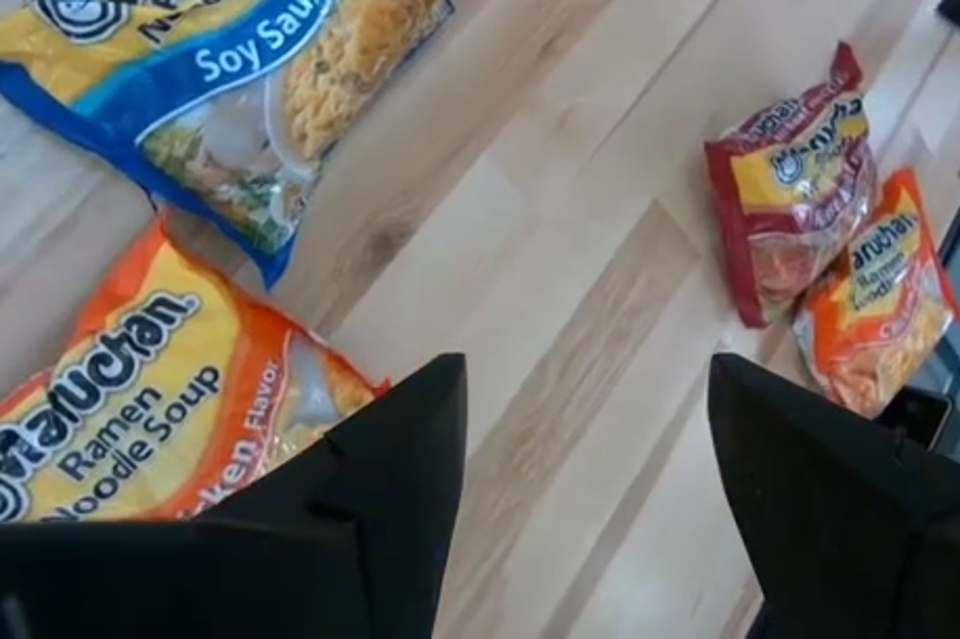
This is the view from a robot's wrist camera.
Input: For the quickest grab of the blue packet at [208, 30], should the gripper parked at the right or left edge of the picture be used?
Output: left
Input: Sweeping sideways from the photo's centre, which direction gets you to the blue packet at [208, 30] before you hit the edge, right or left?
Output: left
